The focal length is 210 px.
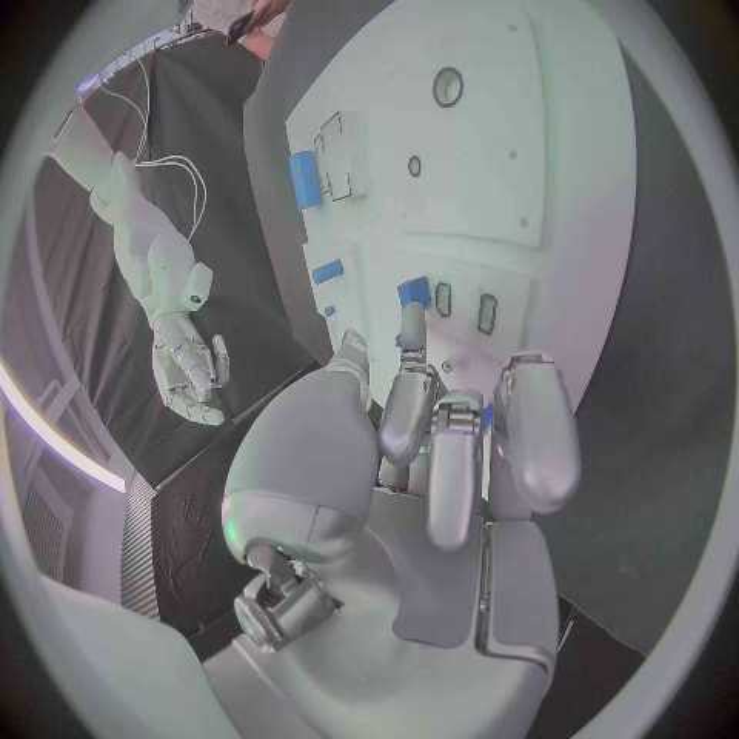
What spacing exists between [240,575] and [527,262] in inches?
40.44

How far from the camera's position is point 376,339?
0.283 metres

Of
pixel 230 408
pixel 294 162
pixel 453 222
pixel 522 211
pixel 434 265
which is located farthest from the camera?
pixel 230 408

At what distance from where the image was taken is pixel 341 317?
0.315m

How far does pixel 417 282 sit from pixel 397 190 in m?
0.065

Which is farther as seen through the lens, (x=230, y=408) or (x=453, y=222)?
(x=230, y=408)

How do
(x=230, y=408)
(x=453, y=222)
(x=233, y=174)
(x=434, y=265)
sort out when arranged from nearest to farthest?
1. (x=453, y=222)
2. (x=434, y=265)
3. (x=233, y=174)
4. (x=230, y=408)

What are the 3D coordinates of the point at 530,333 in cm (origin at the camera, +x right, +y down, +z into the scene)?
(10.4, -2.1, 11.4)

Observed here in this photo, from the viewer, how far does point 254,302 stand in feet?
3.410

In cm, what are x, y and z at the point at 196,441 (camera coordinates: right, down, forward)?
(-111.0, 34.2, 101.2)

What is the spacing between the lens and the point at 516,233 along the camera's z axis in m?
0.092

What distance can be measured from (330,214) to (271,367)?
49.99 inches

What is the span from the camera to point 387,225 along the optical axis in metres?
0.176

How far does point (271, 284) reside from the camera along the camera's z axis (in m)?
1.063

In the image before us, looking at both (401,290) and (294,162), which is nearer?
(401,290)

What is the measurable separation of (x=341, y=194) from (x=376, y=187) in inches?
1.45

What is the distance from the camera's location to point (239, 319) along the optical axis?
1.010 metres

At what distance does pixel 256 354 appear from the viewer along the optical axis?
1.204 m

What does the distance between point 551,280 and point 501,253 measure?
0.034m

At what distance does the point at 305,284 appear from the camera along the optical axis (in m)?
0.444

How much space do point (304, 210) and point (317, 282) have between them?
5.64 inches

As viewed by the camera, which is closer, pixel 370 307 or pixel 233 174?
pixel 370 307

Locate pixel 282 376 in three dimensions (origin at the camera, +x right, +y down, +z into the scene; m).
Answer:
(-0.652, 0.018, 1.429)
